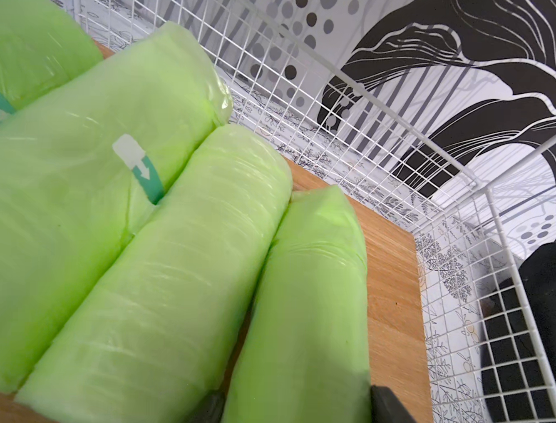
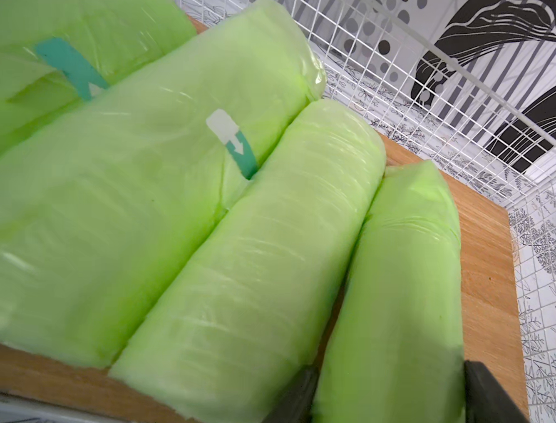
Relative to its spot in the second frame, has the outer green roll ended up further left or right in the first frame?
left

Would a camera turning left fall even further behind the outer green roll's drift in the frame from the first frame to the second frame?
yes

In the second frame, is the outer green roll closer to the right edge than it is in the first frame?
yes

